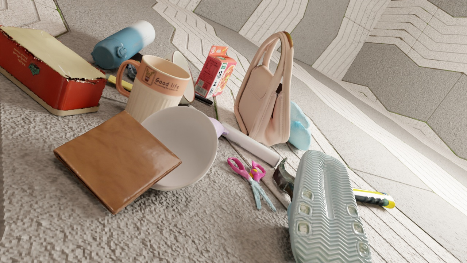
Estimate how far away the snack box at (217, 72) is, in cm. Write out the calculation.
Edge pixels: (227, 47), (205, 98)
True span ≈ 14.6 cm
Apparent span = √((227 - 205)² + (98 - 47)²) = 56 px
Focal length ≈ 330 px
Distance from the camera = focal length · true span / apparent span = 330 · 14.6 / 56 = 86.0 cm
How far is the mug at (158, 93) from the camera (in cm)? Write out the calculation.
Edge pixels: (116, 79), (191, 79)
True span ≈ 12.8 cm
Apparent span = 191 - 116 = 75 px
Distance from the camera = focal length · true span / apparent span = 330 · 12.8 / 75 = 56.3 cm
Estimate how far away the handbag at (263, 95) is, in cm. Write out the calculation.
Edge pixels: (274, 33), (269, 145)
True span ≈ 25.1 cm
Apparent span = √((274 - 269)² + (145 - 33)²) = 112 px
Distance from the camera = focal length · true span / apparent span = 330 · 25.1 / 112 = 74.0 cm
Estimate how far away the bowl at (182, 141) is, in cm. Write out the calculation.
Edge pixels: (179, 105), (179, 188)
True span ≈ 11.3 cm
Apparent span = 188 - 105 = 83 px
Distance from the camera = focal length · true span / apparent span = 330 · 11.3 / 83 = 44.9 cm
